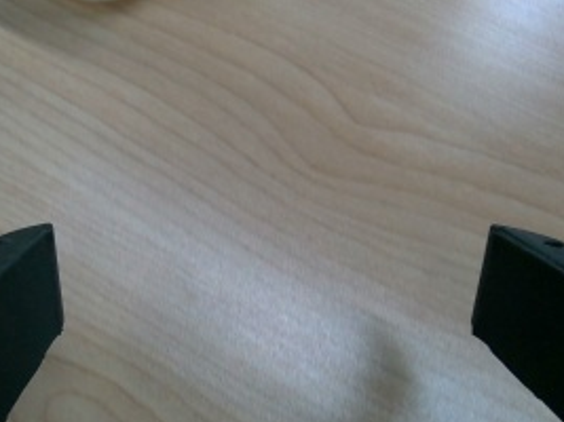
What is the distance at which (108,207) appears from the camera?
130 millimetres

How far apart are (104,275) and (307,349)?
0.188 feet

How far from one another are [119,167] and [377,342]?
8.9 cm

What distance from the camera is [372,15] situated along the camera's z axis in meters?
0.187

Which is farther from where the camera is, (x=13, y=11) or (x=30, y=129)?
(x=13, y=11)

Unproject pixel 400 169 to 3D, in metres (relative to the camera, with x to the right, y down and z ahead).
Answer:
(0.037, -0.013, 0.151)

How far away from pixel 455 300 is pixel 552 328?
0.053m

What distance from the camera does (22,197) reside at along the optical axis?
0.127 m

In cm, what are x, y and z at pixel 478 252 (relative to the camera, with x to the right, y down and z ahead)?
(5.6, 1.2, 14.1)

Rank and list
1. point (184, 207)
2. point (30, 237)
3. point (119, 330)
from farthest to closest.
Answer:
point (184, 207), point (119, 330), point (30, 237)

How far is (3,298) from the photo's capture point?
2.59 inches

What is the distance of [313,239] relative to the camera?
0.134 meters

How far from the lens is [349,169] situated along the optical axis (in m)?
0.149

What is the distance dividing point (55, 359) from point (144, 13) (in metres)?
0.130

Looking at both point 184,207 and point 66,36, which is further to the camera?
point 66,36

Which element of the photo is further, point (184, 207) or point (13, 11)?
point (13, 11)

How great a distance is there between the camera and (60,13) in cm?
16.6

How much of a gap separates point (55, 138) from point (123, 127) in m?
0.022

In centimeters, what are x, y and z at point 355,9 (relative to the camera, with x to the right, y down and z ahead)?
(2.9, -8.0, 18.8)

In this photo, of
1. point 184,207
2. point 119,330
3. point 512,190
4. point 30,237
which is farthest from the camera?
point 512,190

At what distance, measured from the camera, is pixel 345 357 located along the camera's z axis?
0.391ft

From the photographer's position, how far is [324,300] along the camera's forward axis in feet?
0.412

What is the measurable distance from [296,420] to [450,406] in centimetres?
3.8
